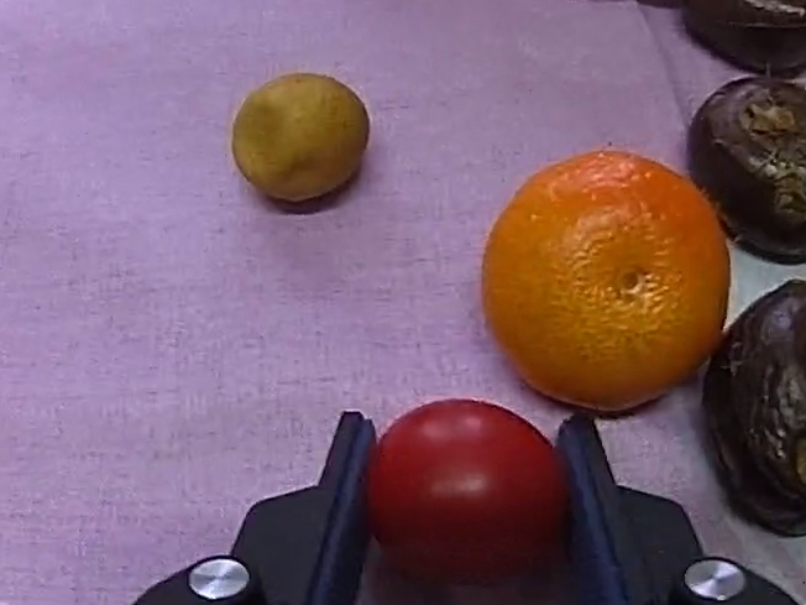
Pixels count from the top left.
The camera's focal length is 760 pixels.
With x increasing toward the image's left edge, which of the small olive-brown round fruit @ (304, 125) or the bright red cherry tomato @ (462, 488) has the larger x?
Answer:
the small olive-brown round fruit
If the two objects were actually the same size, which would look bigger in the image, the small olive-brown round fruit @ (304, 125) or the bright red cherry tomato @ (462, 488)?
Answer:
the bright red cherry tomato
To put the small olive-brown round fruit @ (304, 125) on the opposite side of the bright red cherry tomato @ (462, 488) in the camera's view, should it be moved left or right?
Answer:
right
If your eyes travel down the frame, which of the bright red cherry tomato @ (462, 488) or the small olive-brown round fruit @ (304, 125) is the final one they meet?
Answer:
the bright red cherry tomato
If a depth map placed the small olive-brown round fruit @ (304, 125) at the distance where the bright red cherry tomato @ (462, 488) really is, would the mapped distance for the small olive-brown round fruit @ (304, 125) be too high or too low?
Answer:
too low
